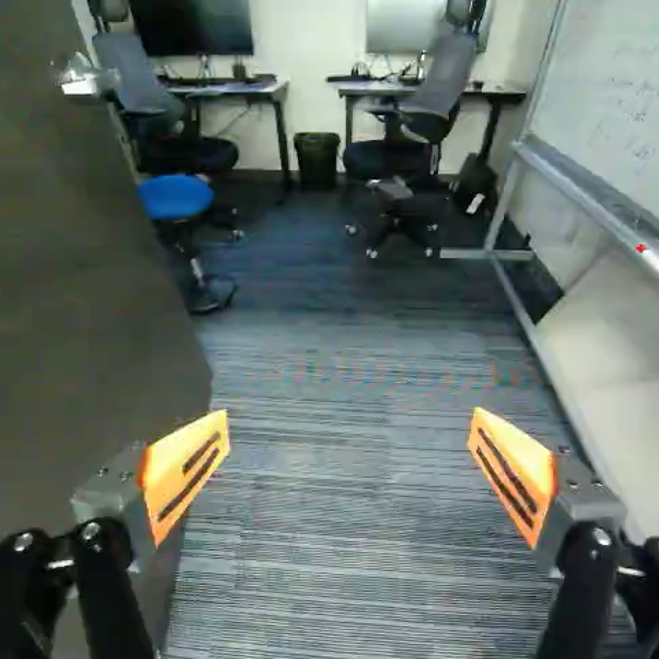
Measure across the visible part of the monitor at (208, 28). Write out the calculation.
Physical size ≈ 79.4 cm
Opposite edges: (136, 28), (250, 28)
Size in the image = 250 − 136 = 114 px
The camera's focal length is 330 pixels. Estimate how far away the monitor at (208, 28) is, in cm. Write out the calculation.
Distance from the camera = focal length × physical size / size in the image = 330 × 79.4 / 114 = 229.8 cm
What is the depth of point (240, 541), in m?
0.94
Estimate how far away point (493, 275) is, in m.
1.92
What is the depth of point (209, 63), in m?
2.48
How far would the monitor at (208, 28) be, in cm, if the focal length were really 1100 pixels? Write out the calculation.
Distance from the camera = focal length × physical size / size in the image = 1100 × 79.4 / 114 = 766.1 cm
